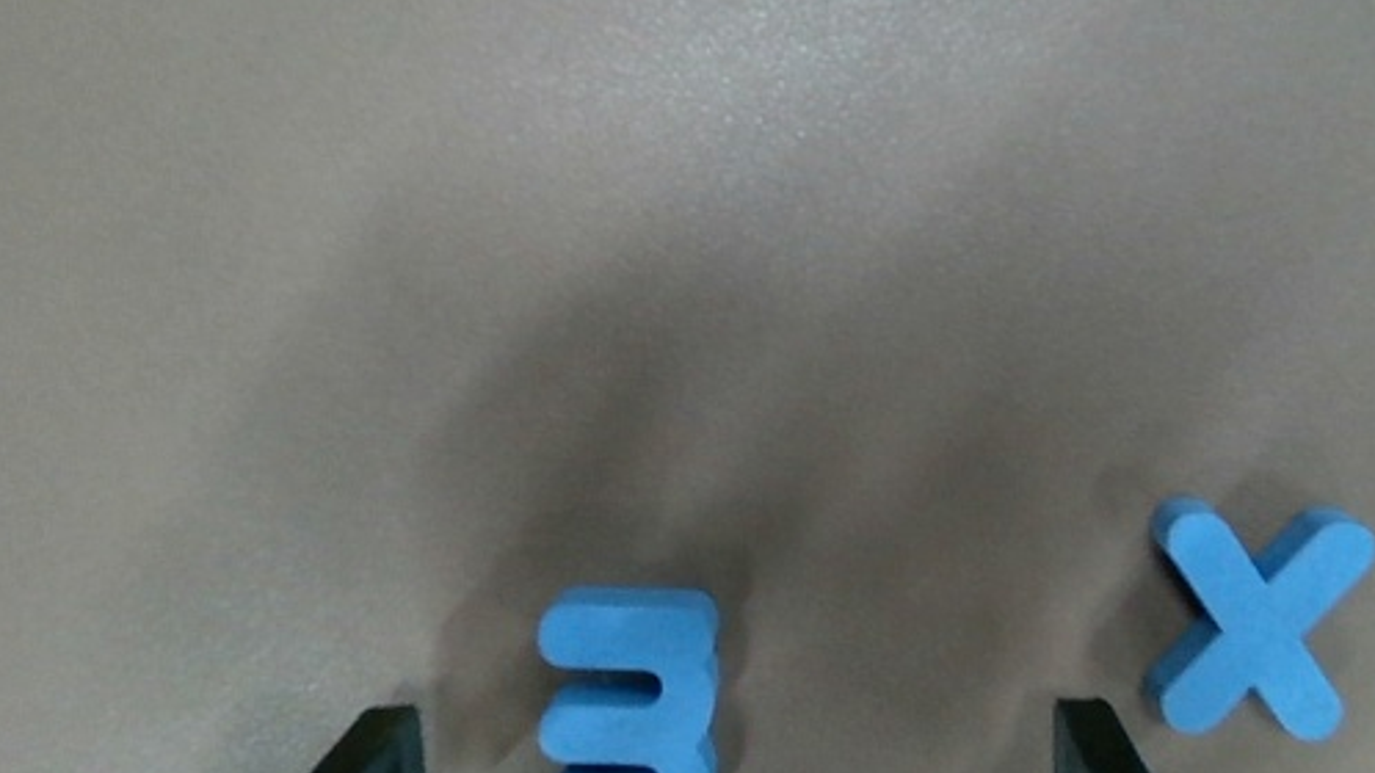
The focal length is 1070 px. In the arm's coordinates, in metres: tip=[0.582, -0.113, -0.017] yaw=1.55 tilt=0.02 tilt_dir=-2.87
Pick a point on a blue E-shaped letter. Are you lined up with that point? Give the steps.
Blue E-shaped letter: pixel (630, 724)
Spot straight below the gripper: (742, 716)
Gap right in the image ≈ -0.013 m
Gap up in the image ≈ 0.010 m
Image right, in the arm's axes = (cos(yaw), sin(yaw)) = (cos(1.55), sin(1.55)) = (0.021, 1.000)
Image up, in the arm's axes = (-sin(yaw), cos(yaw)) = (-1.000, 0.021)
Move = gap right × image right + gap up × image up = -0.013 × (0.021, 1.000) + 0.010 × (-1.000, 0.021) = (-0.010, -0.013) m
New position = tip + move = (0.582, -0.113) + (-0.010, -0.013) = (0.572, -0.126) m
Length of the move = √((-0.010)² + (-0.013)²) = 0.016 m
Lined up (within 0.02 m)? 0.016 < 0.02, so yes
